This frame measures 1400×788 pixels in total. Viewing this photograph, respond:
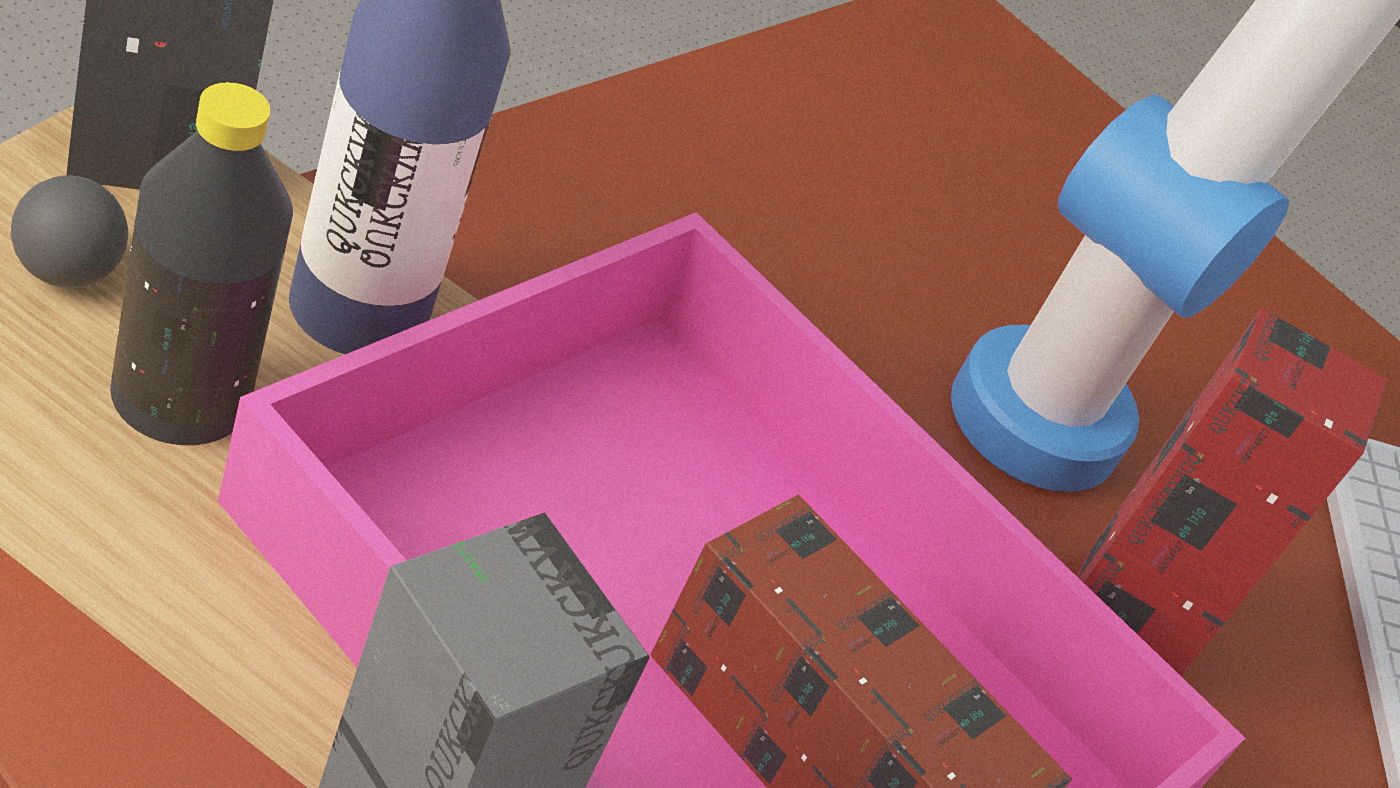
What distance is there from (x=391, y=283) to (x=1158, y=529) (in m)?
0.408

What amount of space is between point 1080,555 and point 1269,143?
254 millimetres

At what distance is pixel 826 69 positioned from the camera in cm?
136.2

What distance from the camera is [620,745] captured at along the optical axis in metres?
0.921

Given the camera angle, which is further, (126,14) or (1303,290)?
(1303,290)

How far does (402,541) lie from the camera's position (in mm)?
963

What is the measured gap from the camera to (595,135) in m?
1.232

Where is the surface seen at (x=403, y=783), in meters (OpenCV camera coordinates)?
(-0.112, 0.147, 0.749)

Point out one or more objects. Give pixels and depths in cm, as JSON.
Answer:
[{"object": "bottle", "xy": [202, 275], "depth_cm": 88.5}]

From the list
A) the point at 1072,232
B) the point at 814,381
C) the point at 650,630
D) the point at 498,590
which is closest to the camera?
the point at 498,590

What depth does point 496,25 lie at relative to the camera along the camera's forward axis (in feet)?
3.033

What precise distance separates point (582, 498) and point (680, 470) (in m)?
0.063

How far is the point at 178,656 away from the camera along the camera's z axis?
883 millimetres

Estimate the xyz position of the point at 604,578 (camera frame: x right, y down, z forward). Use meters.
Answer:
(-0.048, 0.092, 0.986)

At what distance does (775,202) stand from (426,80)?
37.3cm

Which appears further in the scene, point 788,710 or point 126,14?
point 126,14

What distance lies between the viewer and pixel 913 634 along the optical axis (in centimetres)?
90.2

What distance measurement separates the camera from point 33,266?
982mm
